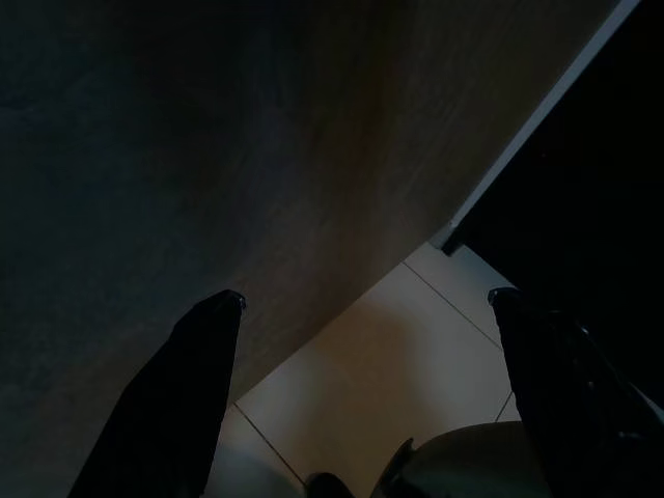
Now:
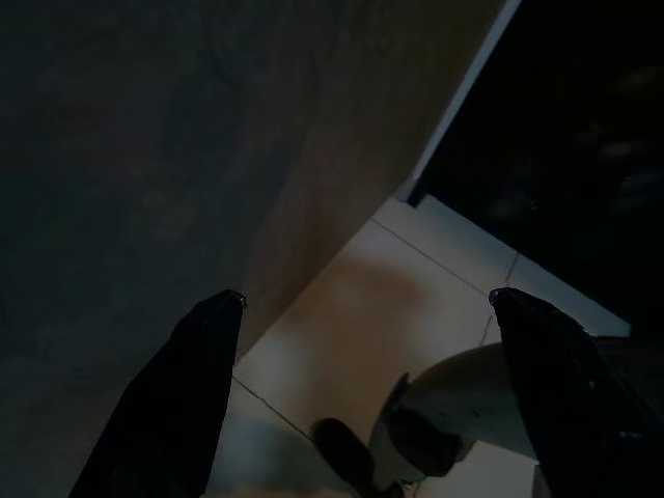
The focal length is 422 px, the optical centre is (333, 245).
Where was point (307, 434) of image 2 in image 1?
[304, 481]
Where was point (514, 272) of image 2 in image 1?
hidden
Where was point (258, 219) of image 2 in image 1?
[289, 255]
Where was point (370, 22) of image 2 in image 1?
[441, 67]
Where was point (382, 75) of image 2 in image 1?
[441, 122]
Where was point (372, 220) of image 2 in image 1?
[402, 263]
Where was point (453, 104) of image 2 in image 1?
[502, 157]
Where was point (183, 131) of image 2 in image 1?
[226, 160]
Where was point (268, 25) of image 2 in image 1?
[337, 58]
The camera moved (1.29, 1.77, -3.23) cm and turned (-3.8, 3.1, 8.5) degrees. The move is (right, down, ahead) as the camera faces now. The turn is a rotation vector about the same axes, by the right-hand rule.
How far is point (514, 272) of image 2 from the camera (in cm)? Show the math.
Same point in image 1: hidden, so can't triangulate
Depth ≈ 124.3 cm
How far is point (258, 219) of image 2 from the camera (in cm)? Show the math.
Same point in image 1: (289, 255)
Lens distortion: small
With the camera's turn undone = (289, 255) rotated by (3.8, -3.1, -8.5) degrees = (266, 235)
Shift in y = 235 − 219 = 16 px
Pixels from centre = 235 − 245 = -10 px
Depth = (focal length × move down − pixels from centre × move ahead) / shift = (422 × 1.77 − (-10) × (-3.23)) / 16 = (746.94 − 32.3) / 16 = 714.64 / 16 = 44.7 cm
